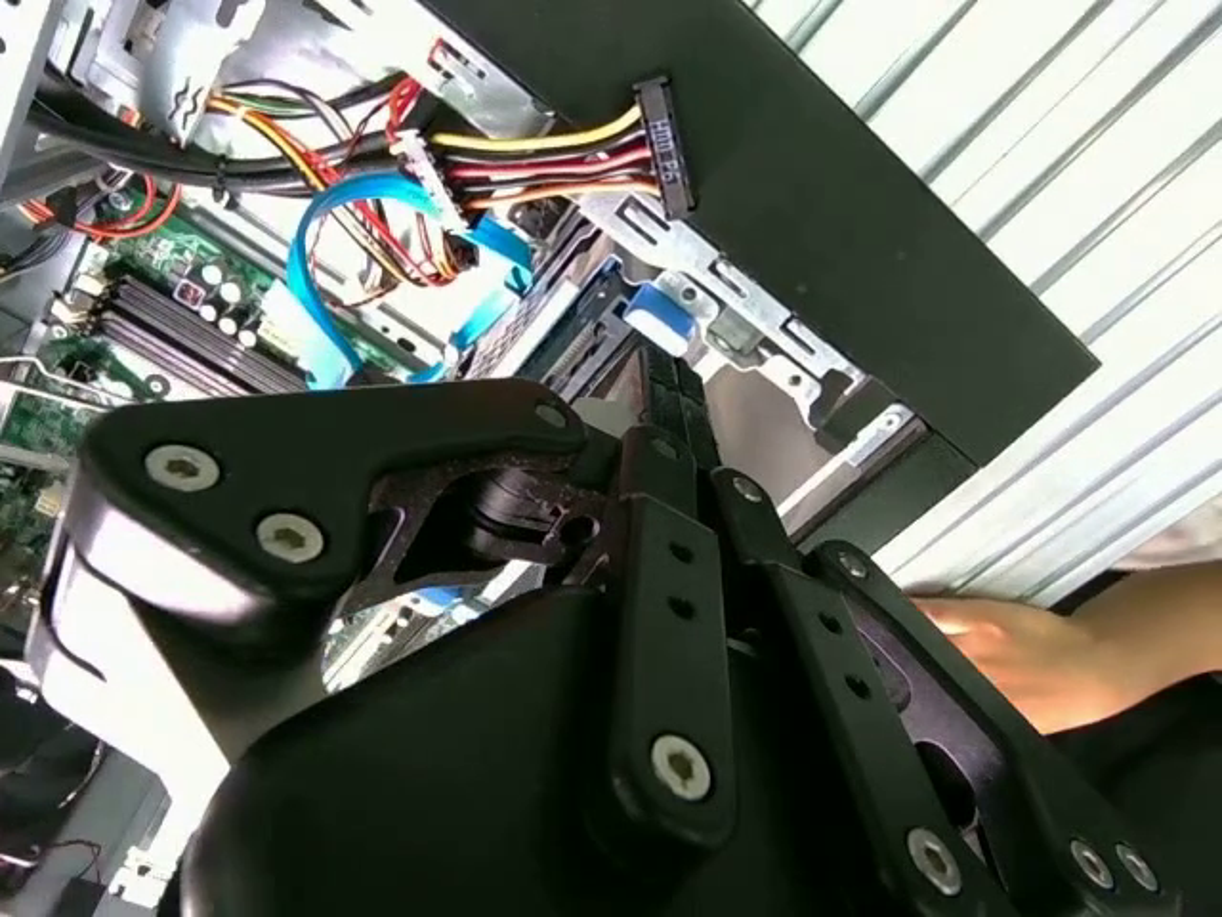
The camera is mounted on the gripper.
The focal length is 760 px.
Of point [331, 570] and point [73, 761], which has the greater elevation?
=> Point [331, 570].
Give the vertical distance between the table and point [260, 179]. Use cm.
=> 4.9 cm.
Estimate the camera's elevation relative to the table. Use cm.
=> 32.7 cm.
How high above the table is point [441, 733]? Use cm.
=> 28.3 cm.
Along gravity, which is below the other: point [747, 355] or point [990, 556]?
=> Point [990, 556].
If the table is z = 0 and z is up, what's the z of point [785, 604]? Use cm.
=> 25.5 cm.
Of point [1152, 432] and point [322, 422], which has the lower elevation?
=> Point [1152, 432].
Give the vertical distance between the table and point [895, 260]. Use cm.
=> 17.2 cm.
